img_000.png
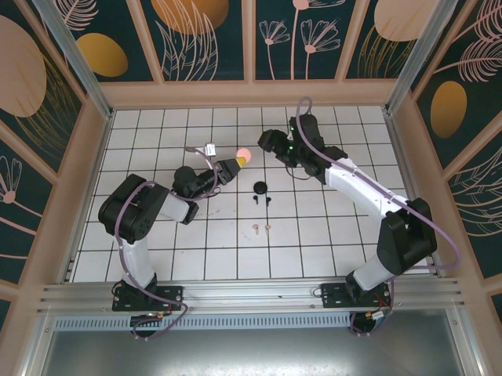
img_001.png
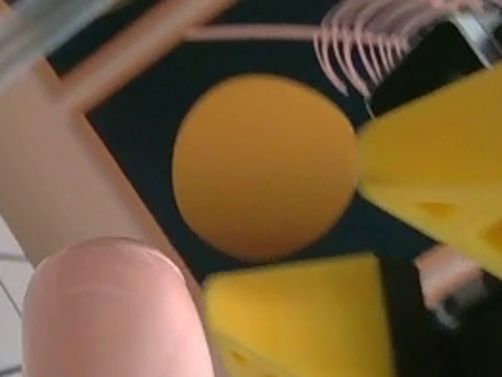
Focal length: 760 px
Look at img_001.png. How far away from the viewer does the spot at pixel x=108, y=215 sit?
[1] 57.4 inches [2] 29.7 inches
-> [2]
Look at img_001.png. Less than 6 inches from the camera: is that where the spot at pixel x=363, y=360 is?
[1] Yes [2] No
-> [2]
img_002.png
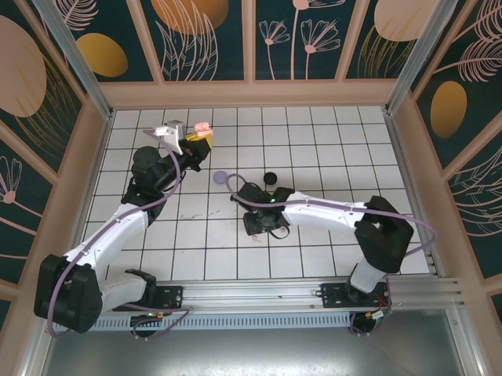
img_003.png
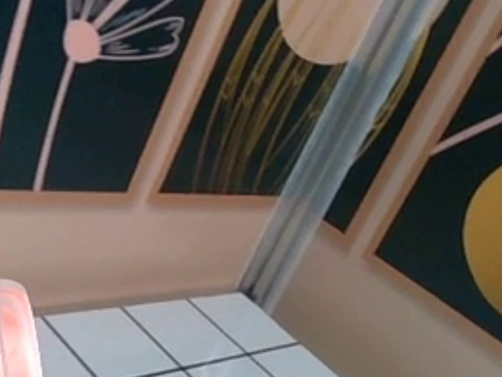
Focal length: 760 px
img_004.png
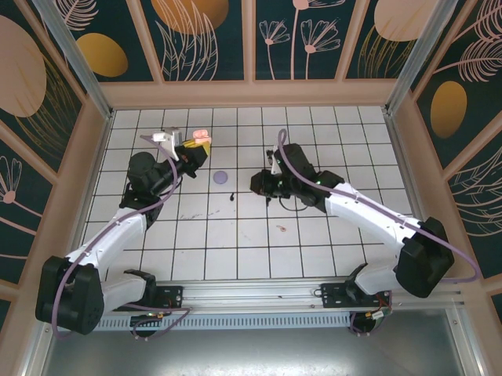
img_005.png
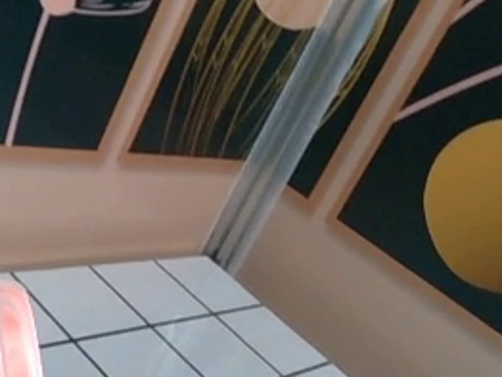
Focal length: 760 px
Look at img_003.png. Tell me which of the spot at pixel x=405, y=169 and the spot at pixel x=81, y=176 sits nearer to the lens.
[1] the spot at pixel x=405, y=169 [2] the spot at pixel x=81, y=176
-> [2]
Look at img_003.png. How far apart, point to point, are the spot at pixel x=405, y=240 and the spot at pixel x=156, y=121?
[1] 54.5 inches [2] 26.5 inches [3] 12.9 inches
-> [3]
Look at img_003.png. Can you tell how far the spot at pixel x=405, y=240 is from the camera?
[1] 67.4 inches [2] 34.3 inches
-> [2]
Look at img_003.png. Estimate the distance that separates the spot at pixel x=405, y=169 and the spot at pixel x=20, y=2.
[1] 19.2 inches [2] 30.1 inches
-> [1]
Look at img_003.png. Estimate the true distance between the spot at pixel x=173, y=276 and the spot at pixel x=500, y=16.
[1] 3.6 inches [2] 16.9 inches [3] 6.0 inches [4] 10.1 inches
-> [2]
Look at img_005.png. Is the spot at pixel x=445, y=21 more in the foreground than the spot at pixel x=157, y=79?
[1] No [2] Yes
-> [1]
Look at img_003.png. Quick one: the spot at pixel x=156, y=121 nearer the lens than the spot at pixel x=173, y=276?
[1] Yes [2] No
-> [1]
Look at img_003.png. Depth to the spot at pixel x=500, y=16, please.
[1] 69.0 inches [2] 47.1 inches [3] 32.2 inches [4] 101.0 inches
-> [3]
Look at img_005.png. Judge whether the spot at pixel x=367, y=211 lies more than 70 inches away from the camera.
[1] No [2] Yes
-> [1]
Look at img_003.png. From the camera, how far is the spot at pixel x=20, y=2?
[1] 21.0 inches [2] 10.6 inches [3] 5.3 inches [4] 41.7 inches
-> [1]
